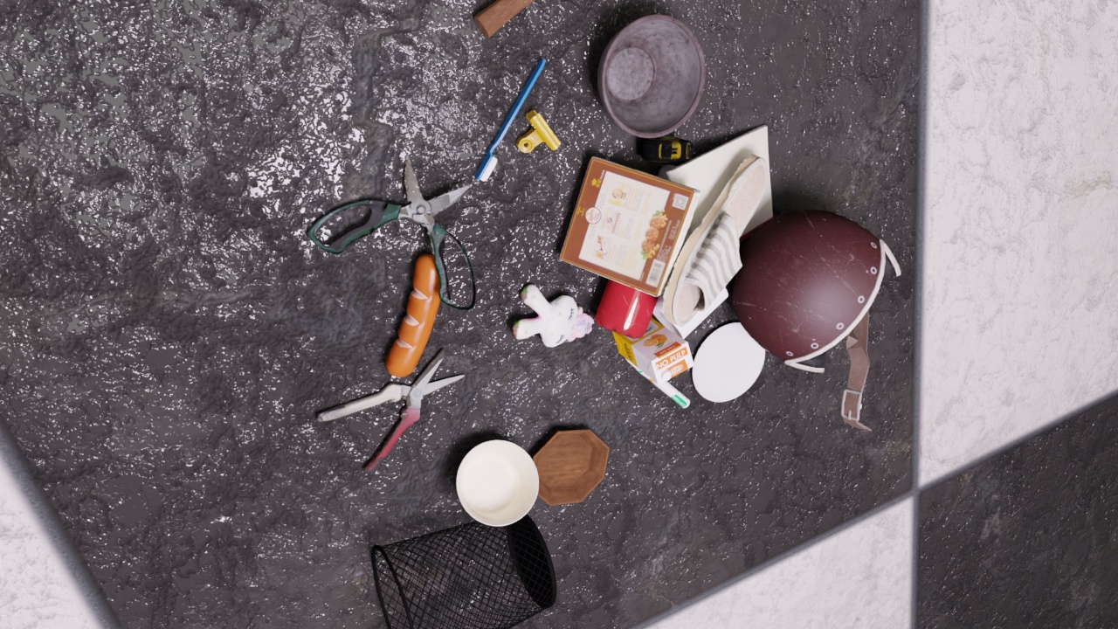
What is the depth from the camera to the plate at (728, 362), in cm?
126.4
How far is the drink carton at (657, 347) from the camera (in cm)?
112.7
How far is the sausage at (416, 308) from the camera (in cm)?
101.5
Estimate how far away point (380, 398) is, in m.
1.049
